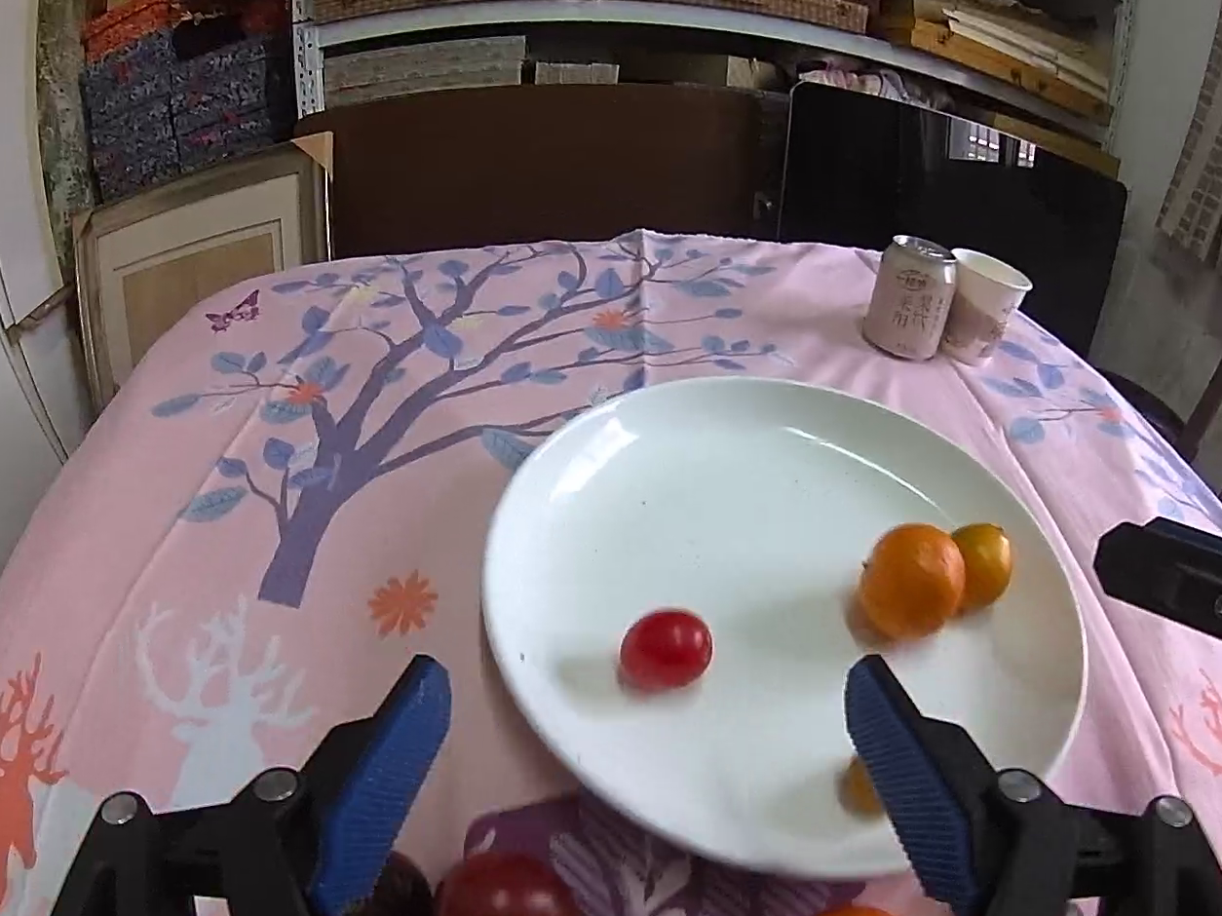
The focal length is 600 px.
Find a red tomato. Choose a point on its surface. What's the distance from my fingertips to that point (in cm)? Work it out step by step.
Where the fingertips would meet: pixel (645, 666), depth ≈ 13.1 cm
Red tomato: pixel (666, 648), depth ≈ 20.0 cm
Ahead = object depth - fingertip depth = 20.0 - 13.1 = 6.9 cm
Right of the fingertips ≈ 0.7 cm
Down from the fingertips ≈ 1.2 cm
Distance = √(ahead² + right² + down²) = √(6.9² + 0.7² + 1.2²) = 7.0 cm
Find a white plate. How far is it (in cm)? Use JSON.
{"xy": [656, 414], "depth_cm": 30.3}
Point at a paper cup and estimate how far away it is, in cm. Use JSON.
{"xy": [987, 307], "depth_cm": 40.6}
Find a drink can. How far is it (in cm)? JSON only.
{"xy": [911, 297], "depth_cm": 40.7}
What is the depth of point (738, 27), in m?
0.864
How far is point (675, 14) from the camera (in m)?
0.834
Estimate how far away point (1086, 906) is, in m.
0.145
